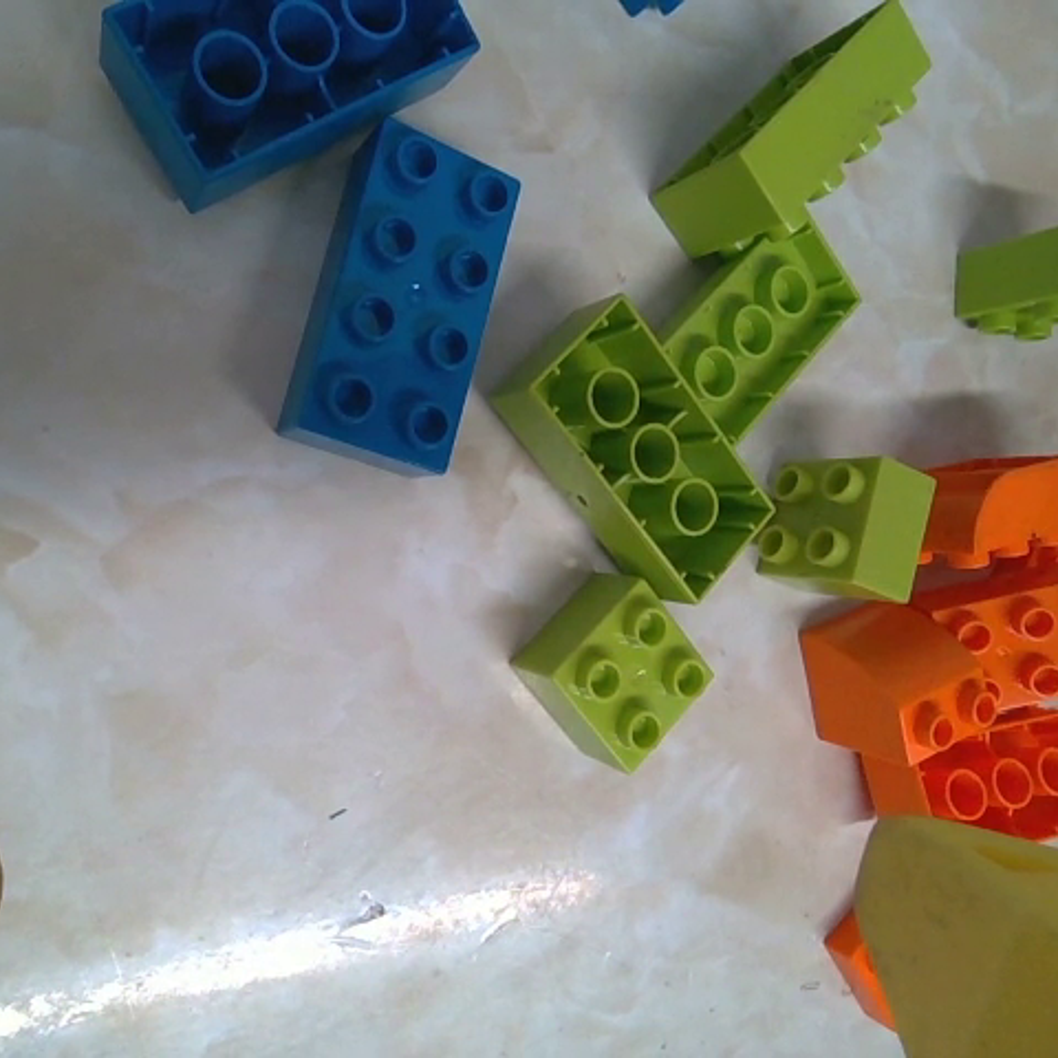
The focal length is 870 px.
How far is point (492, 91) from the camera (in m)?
0.196
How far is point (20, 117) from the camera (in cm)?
16.0
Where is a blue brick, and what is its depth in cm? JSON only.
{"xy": [397, 300], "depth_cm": 16.9}
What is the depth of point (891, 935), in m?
0.088
